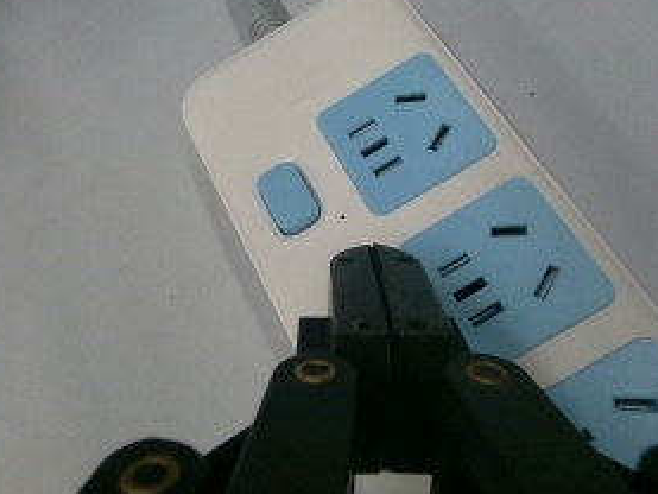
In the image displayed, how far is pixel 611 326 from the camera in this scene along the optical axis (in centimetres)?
10.5

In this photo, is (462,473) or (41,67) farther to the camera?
(41,67)

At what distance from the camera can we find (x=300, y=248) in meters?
0.125

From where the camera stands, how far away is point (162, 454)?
0.056m

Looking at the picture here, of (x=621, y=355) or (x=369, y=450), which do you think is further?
(x=621, y=355)

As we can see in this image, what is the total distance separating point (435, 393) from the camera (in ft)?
0.238

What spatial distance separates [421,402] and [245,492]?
0.106 feet

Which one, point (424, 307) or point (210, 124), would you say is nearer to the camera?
point (424, 307)

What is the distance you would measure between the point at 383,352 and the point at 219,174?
8.2 cm

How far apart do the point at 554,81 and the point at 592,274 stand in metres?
0.074

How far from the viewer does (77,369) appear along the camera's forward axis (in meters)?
0.160

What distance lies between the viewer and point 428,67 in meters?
0.132

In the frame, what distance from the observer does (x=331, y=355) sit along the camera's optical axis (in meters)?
0.070

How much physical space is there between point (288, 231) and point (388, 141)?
0.033 metres

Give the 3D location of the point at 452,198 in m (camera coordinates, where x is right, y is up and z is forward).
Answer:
(0.028, 0.011, 0.120)

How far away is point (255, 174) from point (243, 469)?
3.68 inches

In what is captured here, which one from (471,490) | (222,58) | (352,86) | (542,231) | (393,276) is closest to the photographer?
(471,490)

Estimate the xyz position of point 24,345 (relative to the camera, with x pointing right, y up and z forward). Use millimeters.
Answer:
(-100, -33, 167)

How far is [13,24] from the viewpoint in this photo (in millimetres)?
217

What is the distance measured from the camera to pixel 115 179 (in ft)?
0.590

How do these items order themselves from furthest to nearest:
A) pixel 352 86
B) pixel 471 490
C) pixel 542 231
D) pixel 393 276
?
1. pixel 352 86
2. pixel 542 231
3. pixel 393 276
4. pixel 471 490

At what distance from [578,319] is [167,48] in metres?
0.168

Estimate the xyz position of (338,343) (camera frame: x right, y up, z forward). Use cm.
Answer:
(0.1, -1.4, 7.4)
